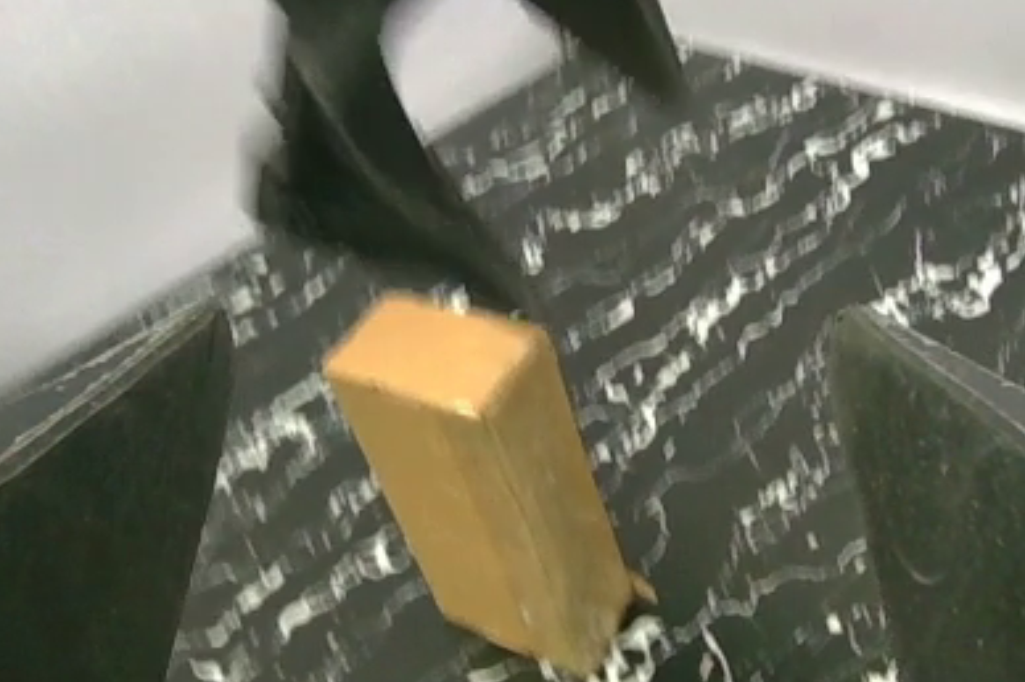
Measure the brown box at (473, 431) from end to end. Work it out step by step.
Physical size ≈ 20.3 cm
Edge pixels: (406, 296), (591, 671)
Size in the image = sqrt((591 - 406)^2 + (671 - 296)^2) = 418 px
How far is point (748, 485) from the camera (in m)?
0.574
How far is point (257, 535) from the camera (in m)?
0.625
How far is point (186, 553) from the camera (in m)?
0.129
